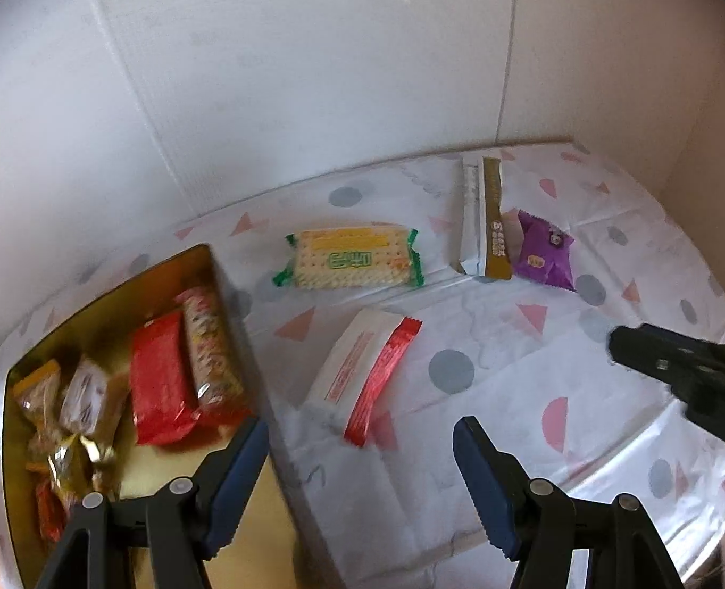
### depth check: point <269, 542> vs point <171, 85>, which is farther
point <171, 85>

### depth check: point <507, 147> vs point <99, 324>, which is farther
point <507, 147>

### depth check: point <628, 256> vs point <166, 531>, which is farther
point <628, 256>

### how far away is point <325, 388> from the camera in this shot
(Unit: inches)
7.5 inches

